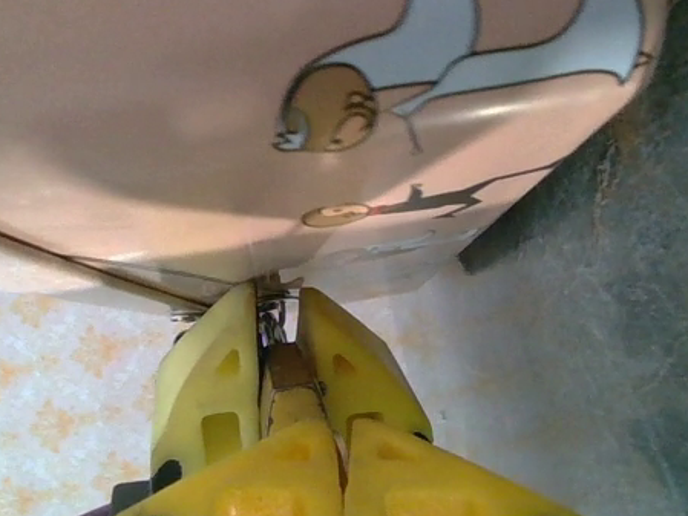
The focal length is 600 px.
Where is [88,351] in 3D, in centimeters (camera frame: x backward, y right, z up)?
(-70.1, -29.7, -10.8)

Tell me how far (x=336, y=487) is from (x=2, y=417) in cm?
74.9

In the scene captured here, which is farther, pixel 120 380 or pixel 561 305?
pixel 120 380

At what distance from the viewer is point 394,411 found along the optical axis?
5.02 inches

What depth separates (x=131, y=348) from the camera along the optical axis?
2.300 ft

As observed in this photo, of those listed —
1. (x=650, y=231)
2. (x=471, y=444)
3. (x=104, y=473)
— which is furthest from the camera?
(x=104, y=473)

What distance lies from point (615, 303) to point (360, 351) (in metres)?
0.050

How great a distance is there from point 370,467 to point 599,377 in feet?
0.226

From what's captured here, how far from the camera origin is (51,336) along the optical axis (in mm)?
704

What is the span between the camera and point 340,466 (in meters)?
0.079

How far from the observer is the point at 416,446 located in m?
0.082

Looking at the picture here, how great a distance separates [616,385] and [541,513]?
0.059 m

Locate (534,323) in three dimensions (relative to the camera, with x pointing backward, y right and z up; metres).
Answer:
(-0.158, 0.050, -0.017)

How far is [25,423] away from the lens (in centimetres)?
69.1

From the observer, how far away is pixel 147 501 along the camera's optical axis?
7.0 cm

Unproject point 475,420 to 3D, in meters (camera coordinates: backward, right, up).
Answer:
(-0.286, 0.062, -0.077)

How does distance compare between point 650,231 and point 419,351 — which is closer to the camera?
point 650,231

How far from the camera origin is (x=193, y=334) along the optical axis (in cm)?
13.0

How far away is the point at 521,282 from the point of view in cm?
16.0

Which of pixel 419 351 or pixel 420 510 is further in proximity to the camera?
pixel 419 351

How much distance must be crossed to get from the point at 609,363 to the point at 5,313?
74.4cm

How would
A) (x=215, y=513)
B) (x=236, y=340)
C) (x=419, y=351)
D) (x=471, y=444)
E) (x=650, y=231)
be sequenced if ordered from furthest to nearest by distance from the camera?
(x=419, y=351), (x=471, y=444), (x=236, y=340), (x=650, y=231), (x=215, y=513)

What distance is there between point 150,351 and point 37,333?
13.6 cm
